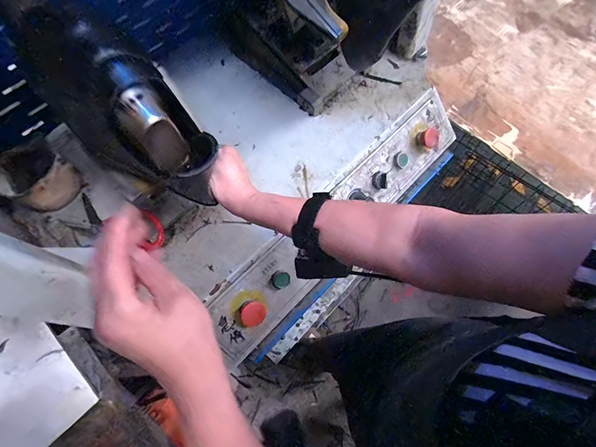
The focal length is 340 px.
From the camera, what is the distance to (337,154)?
0.605 m

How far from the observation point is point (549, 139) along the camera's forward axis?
0.850 metres

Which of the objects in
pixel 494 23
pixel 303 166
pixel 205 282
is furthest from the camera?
pixel 494 23

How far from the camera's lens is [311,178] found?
590mm

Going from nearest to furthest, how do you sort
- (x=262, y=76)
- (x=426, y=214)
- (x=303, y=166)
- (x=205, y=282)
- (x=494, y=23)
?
1. (x=426, y=214)
2. (x=205, y=282)
3. (x=303, y=166)
4. (x=262, y=76)
5. (x=494, y=23)

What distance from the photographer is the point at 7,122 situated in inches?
22.66

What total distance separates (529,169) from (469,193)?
0.834 feet

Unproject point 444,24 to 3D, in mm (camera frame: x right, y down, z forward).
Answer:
(477, -645, 1048)

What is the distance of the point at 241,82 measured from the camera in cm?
68.5

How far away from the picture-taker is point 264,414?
4.059 ft

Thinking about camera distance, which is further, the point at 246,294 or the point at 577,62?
the point at 577,62

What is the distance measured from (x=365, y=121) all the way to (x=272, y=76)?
20.5 cm

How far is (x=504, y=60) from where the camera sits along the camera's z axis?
981mm

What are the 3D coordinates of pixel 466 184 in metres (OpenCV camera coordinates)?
(0.551, -0.127, 1.046)

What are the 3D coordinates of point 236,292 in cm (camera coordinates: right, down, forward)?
(-9.6, 11.1, 54.5)

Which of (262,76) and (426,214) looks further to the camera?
(262,76)

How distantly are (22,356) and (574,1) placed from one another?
187.7 cm

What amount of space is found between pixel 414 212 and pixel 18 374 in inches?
28.64

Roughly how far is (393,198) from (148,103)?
1.661 feet

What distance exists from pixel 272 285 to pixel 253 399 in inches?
35.36

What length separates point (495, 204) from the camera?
1022mm

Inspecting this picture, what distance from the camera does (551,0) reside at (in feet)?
3.724

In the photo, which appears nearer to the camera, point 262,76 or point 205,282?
point 205,282
